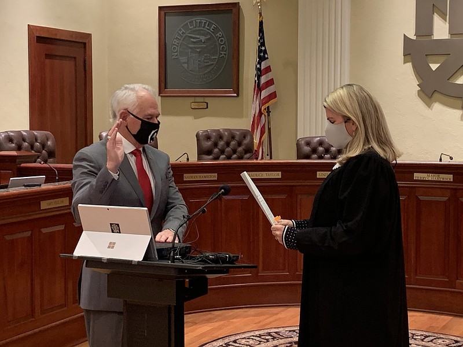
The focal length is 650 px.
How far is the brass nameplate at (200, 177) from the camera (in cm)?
501.2
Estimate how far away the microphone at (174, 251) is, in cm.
222.3
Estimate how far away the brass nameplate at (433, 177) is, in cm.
496.1
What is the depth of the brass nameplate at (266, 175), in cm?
513.3
